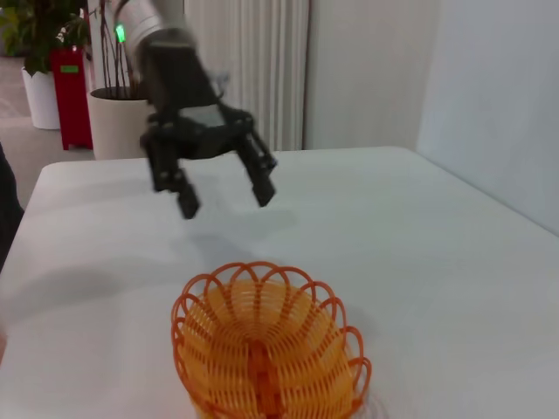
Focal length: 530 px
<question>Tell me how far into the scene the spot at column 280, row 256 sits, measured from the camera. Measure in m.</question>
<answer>0.548 m.</answer>
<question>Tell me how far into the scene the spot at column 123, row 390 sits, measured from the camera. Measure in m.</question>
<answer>0.364 m.</answer>
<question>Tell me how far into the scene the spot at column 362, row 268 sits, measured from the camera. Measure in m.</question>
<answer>0.530 m.</answer>
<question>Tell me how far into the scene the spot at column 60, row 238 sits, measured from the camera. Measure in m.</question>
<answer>0.572 m.</answer>
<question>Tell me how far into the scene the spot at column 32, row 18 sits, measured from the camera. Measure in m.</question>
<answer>2.351 m.</answer>
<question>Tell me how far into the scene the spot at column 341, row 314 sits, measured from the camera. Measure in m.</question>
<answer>0.454 m.</answer>
